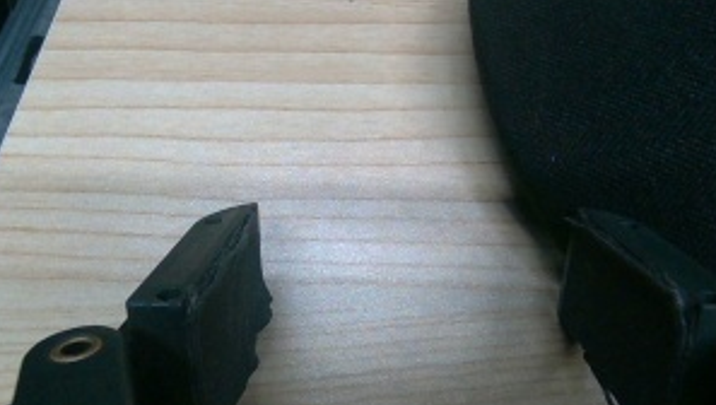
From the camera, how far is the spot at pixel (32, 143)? approximately 139 millimeters
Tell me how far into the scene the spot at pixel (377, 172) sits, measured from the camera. approximately 143 millimeters
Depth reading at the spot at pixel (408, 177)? approximately 143 millimeters
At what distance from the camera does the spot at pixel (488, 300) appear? approximately 129 millimeters
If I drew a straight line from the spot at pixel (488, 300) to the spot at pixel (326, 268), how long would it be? approximately 41 millimeters
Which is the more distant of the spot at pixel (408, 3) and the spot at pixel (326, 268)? the spot at pixel (408, 3)
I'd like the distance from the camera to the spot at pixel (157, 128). approximately 143 millimeters
